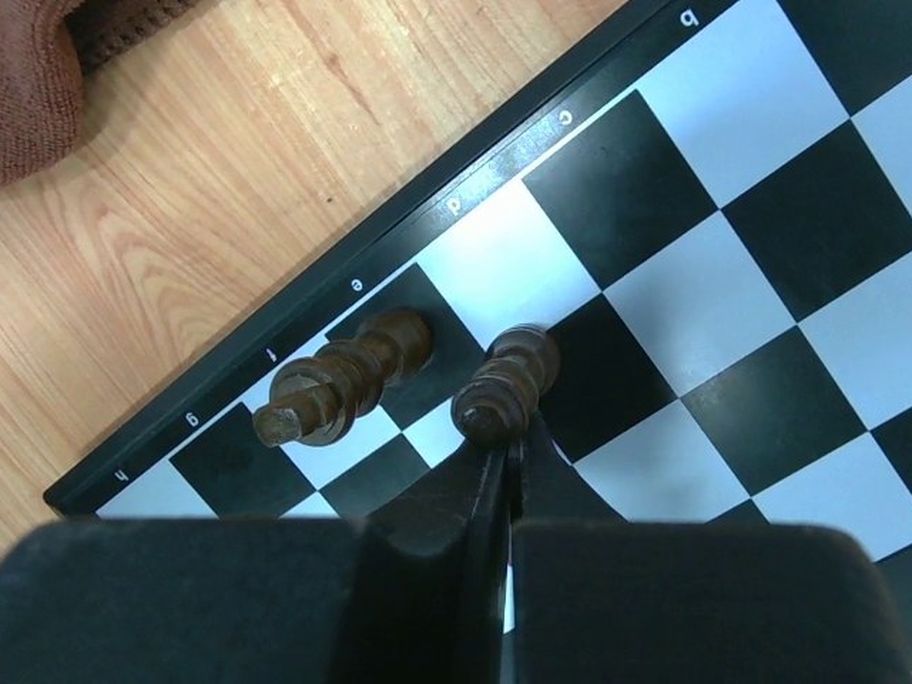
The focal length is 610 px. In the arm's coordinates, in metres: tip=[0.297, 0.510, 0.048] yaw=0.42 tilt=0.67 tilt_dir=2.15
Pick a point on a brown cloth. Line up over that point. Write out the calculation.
Brown cloth: pixel (22, 46)
Going straight down, the gripper lands at: (516, 414)
Gap right in the image ≈ -0.108 m
Gap up in the image ≈ 0.084 m
Image right, in the arm's axes = (cos(yaw), sin(yaw)) = (cos(0.42), sin(0.42)) = (0.913, 0.408)
Image up, in the arm's axes = (-sin(yaw), cos(yaw)) = (-0.408, 0.913)
Move = gap right * image right + gap up * image up = -0.108 * (0.913, 0.408) + 0.084 * (-0.408, 0.913) = (-0.133, 0.033) m
New position = tip + move = (0.297, 0.510) + (-0.133, 0.033) = (0.164, 0.543) m
Length of the move = sqrt((-0.133)^2 + 0.033^2) = 0.137 m
Already lined up (within 0.02 m)? 0.137 >= 0.02, so no
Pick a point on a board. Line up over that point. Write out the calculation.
Board: pixel (802, 198)
Going straight down, the gripper lands at: (516, 414)
Gap right in the image ≈ 0.063 m
Gap up in the image ≈ 0.052 m
Image right, in the arm's axes = (cos(yaw), sin(yaw)) = (cos(0.42), sin(0.42)) = (0.913, 0.408)
Image up, in the arm's axes = (-sin(yaw), cos(yaw)) = (-0.408, 0.913)
Move = gap right * image right + gap up * image up = 0.063 * (0.913, 0.408) + 0.052 * (-0.408, 0.913) = (0.036, 0.073) m
New position = tip + move = (0.297, 0.510) + (0.036, 0.073) = (0.333, 0.583) m
Length of the move = sqrt(0.036^2 + 0.073^2) = 0.081 m
Already lined up (within 0.02 m)? 0.081 >= 0.02, so no
